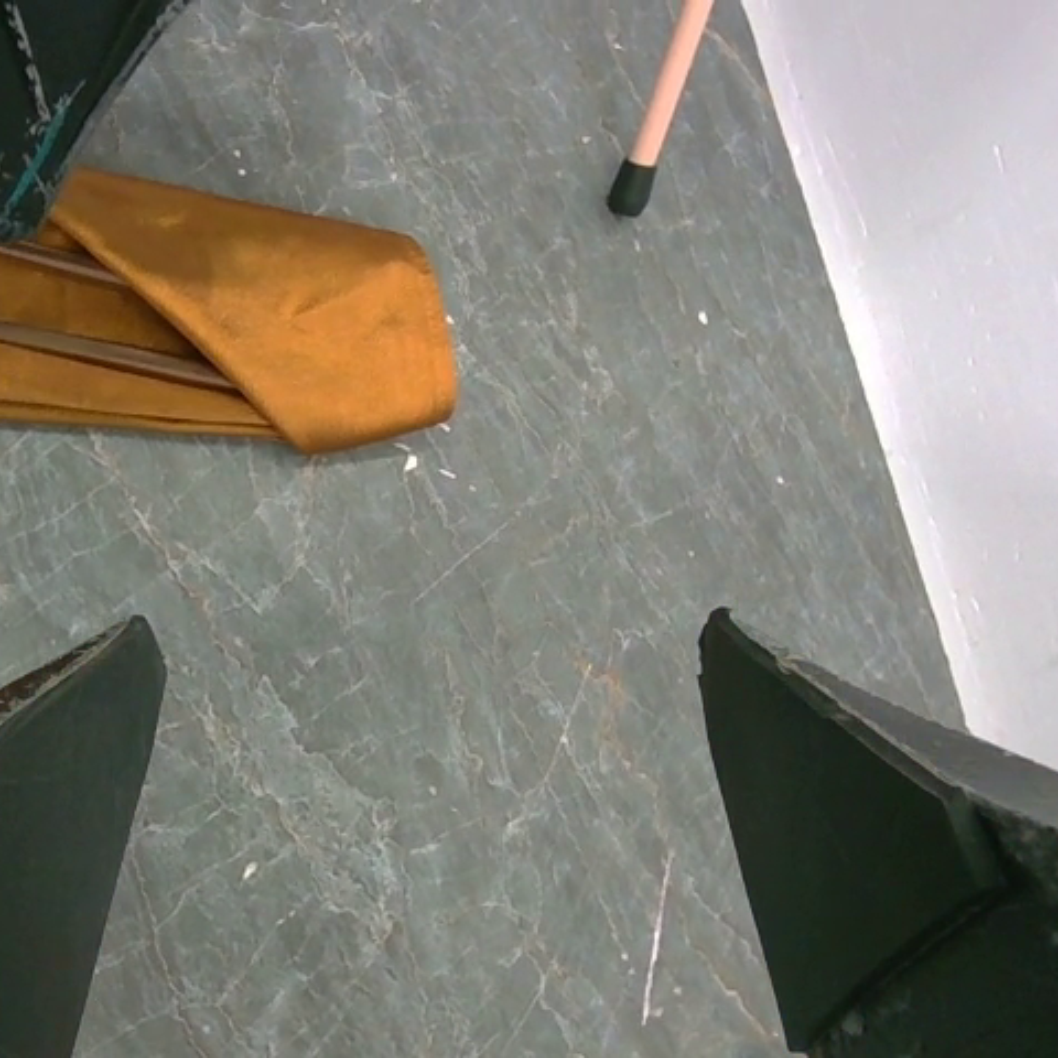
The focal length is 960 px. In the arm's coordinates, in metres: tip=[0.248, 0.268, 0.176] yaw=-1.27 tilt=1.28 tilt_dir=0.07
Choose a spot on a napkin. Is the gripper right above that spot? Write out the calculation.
Napkin: pixel (289, 296)
Where the gripper would land: (87, 729)
Error right in the picture ~ 0.043 m
Error up in the picture ~ 0.144 m
Picture right, in the arm's axes = (cos(yaw), sin(yaw)) = (cos(-1.27), sin(-1.27)) = (0.296, -0.955)
Picture up, in the arm's axes = (-sin(yaw), cos(yaw)) = (0.955, 0.296)
Move = error right * picture right + error up * picture up = 0.043 * (0.296, -0.955) + 0.144 * (0.955, 0.296) = (0.150, 0.002) m
Target = tip + move = (0.248, 0.268) + (0.150, 0.002) = (0.398, 0.270) m
Length of the move = sqrt(0.150**2 + 0.002**2) = 0.150 m
Lined up (within 0.02 m)? 0.150 >= 0.02, so no
